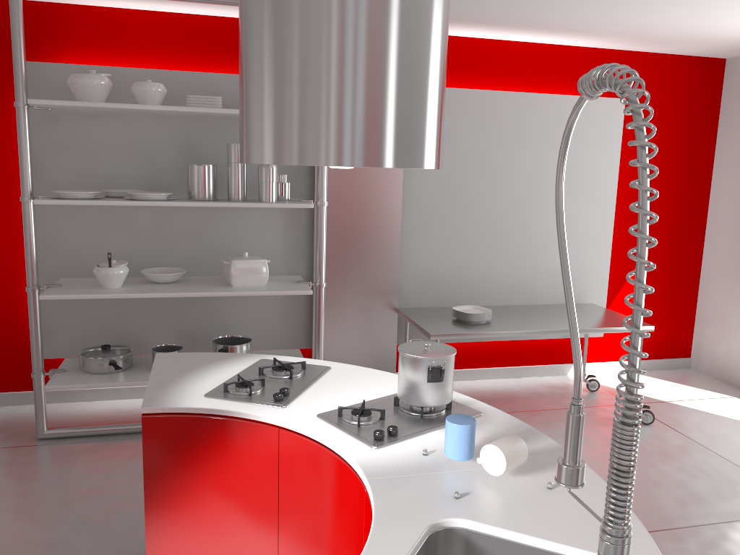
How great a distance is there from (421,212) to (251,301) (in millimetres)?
1319

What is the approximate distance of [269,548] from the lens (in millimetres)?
2056

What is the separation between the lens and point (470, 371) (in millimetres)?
5088

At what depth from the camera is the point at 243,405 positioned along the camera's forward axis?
6.80ft

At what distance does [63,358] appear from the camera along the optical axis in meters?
4.06

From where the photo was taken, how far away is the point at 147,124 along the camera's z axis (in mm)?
3946

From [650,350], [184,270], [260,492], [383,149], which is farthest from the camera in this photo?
[650,350]

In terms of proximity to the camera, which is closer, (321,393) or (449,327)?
(321,393)

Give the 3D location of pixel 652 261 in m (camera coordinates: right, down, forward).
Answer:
(2.36, -0.14, 5.34)

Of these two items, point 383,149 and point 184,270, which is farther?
point 184,270

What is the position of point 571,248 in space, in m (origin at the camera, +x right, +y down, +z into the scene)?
(1.51, -0.22, 4.80)

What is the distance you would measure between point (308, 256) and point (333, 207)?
38cm

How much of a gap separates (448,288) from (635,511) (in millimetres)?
1943

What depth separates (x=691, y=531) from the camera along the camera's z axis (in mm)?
3028

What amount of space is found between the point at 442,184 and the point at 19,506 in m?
3.13

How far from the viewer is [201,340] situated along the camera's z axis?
4255mm

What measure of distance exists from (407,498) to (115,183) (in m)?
3.15

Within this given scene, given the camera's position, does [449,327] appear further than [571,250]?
No

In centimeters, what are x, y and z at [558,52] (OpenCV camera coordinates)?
(142, -170, 483)

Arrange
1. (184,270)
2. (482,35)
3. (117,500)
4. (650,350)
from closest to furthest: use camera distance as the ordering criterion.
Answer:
(117,500) → (184,270) → (482,35) → (650,350)

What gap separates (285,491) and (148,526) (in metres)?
0.50

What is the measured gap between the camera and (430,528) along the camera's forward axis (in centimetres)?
141

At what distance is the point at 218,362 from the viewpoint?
251 centimetres
